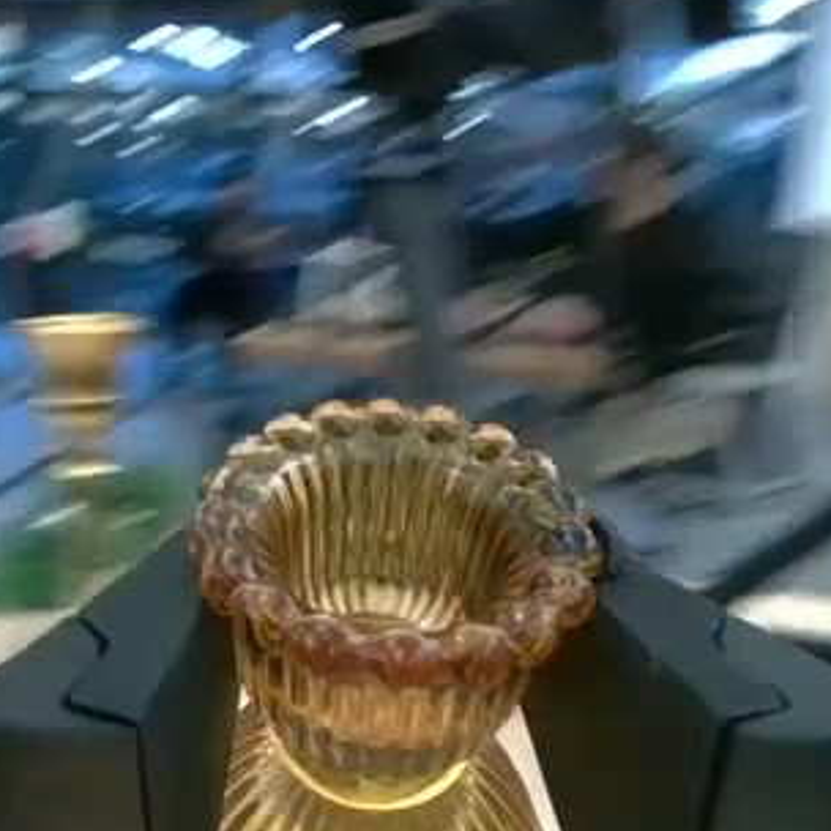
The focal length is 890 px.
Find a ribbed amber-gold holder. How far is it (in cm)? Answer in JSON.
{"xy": [394, 550], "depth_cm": 10.6}
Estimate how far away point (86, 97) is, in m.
3.605
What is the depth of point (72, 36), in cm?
357.1
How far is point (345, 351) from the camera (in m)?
1.907
